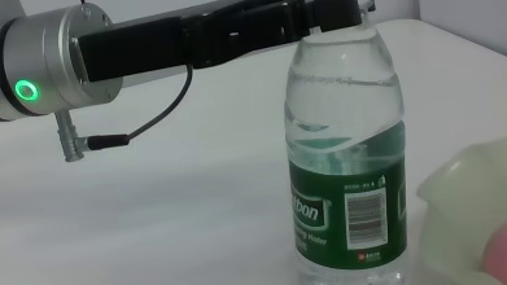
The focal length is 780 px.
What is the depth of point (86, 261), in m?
0.523
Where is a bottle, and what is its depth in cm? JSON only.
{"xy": [344, 105], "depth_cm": 37.7}
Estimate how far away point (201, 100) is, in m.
0.754
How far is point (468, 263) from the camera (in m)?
0.398
